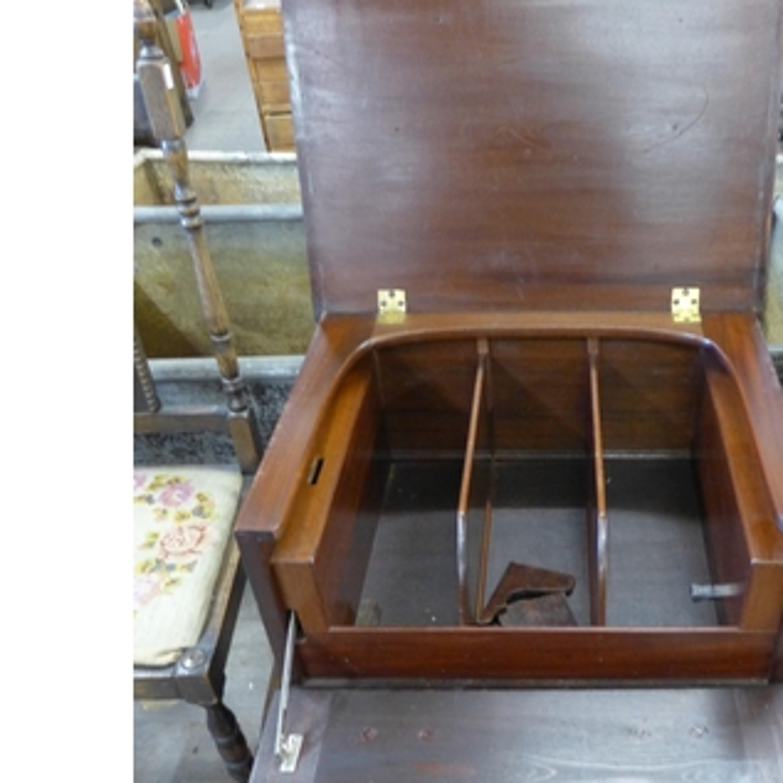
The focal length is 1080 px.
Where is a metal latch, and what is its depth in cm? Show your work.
Location: (285, 680)
Edges: (285, 771), (290, 611)
Size in the image = sqrt((290 - 285)^2 + (771 - 611)^2) = 160 px
True size: about 15.0 cm
Distance from the camera = focal length * true size / size in the image = 1080 * 15.0 / 160 = 101.2 cm
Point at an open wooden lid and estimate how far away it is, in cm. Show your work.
Location: (534, 109)
Edges: (297, 109), (776, 104)
Size in the image = sqrt((776 - 297)^2 + (109 - 104)^2) = 479 px
True size: about 54.9 cm
Distance from the camera = focal length * true size / size in the image = 1080 * 54.9 / 479 = 123.8 cm
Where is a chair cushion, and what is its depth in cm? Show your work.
Location: (179, 554)
Edges: (156, 665), (193, 468)
Size in the image = sqrt((193 - 156)^2 + (665 - 468)^2) = 200 px
True size: about 25.2 cm
Distance from the camera = focal length * true size / size in the image = 1080 * 25.2 / 200 = 136.1 cm
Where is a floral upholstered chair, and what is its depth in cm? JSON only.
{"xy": [186, 490], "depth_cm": 144.3}
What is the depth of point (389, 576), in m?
1.292
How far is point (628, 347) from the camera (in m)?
1.325
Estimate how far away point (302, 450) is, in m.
1.090
